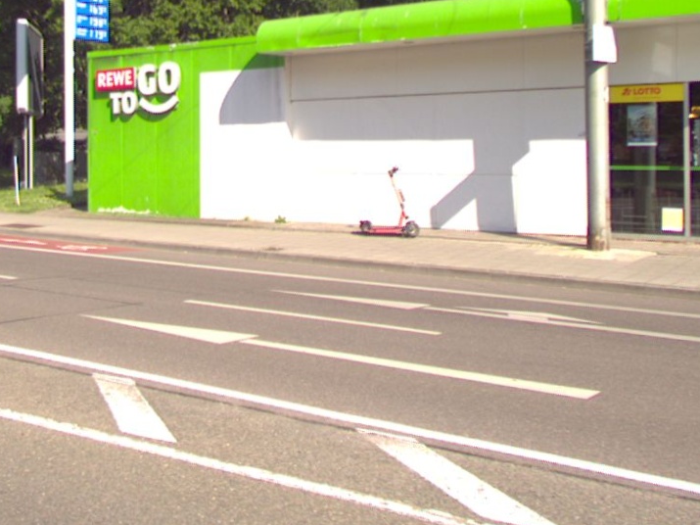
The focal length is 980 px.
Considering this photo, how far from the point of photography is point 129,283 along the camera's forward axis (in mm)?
11643

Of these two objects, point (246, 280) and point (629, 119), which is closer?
point (246, 280)

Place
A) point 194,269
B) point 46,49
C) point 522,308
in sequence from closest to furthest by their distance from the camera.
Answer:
point 522,308 → point 194,269 → point 46,49

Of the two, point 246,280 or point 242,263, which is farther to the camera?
point 242,263

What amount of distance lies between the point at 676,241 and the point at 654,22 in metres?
3.31

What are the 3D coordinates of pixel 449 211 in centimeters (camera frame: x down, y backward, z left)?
(-92, -1792, -175)

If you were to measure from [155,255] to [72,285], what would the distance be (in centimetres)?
485

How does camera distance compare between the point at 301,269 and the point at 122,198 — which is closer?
the point at 301,269

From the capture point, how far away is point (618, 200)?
1594cm

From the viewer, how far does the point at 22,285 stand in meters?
11.2

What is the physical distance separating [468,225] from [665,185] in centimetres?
332

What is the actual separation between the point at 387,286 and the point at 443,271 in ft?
6.64

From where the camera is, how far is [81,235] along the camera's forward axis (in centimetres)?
1861

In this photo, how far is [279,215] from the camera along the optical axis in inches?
775

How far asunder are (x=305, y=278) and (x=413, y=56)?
21.3 feet

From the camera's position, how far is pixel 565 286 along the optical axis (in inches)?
524

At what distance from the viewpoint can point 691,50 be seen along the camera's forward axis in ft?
50.7

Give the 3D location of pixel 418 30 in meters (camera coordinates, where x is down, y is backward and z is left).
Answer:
(-3.81, -16.58, -1.16)

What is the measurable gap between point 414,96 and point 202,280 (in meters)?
7.21

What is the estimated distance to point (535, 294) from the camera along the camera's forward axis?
39.4 feet

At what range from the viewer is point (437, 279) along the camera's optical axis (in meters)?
13.6

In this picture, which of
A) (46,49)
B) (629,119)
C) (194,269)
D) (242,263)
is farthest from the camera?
(46,49)

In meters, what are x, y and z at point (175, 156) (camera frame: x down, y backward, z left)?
(-2.24, -21.10, 3.82)
